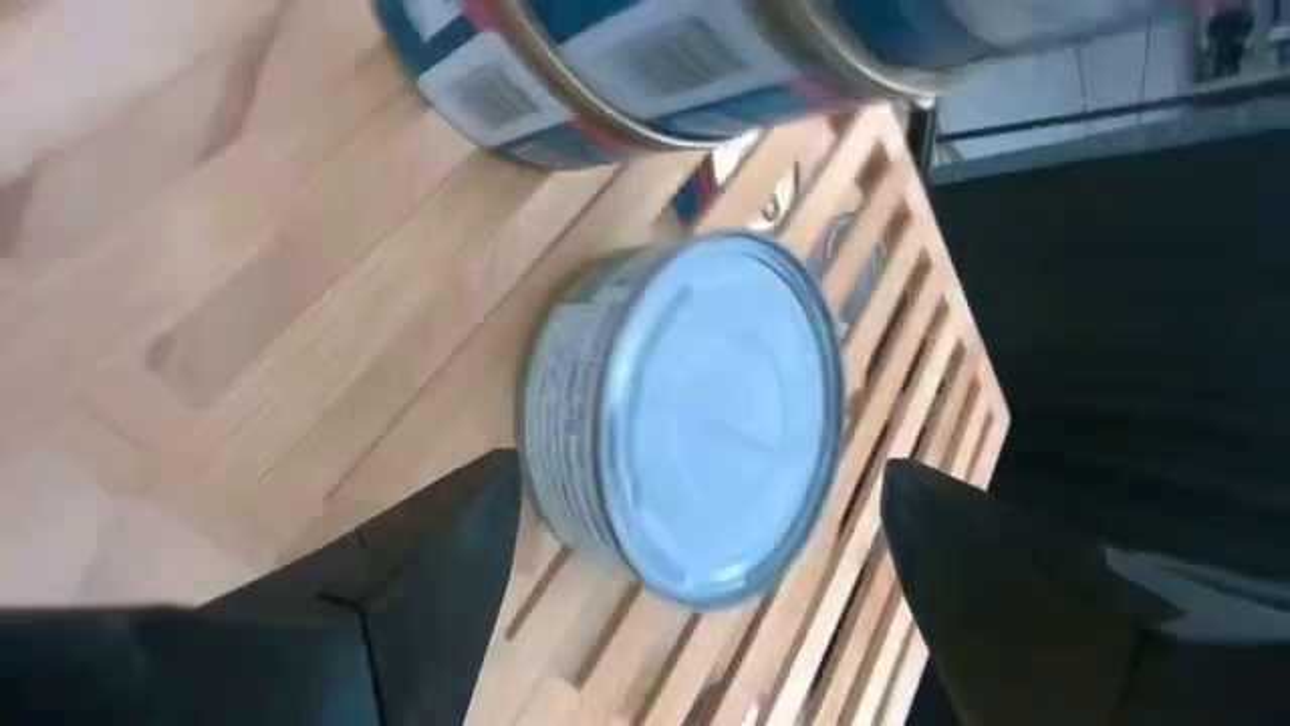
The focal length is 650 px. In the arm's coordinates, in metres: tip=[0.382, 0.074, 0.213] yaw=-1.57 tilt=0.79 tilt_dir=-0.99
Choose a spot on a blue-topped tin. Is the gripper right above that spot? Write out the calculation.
Blue-topped tin: pixel (694, 412)
Going straight down, the gripper lands at: (623, 461)
Gap right in the picture ~ 0.020 m
Gap up in the picture ~ 0.009 m
Picture right, in the arm's axes = (cos(yaw), sin(yaw)) = (cos(-1.57), sin(-1.57)) = (0.001, -1.000)
Picture up, in the arm's axes = (-sin(yaw), cos(yaw)) = (1.000, 0.001)
Move = gap right * picture right + gap up * picture up = 0.020 * (0.001, -1.000) + 0.009 * (1.000, 0.001) = (0.009, -0.020) m
Goal = tip + move = (0.382, 0.074) + (0.009, -0.020) = (0.391, 0.054) m
Distance to move = sqrt(0.009**2 + (-0.020)**2) = 0.022 m
Lined up (within 0.02 m)? 0.022 >= 0.02, so no
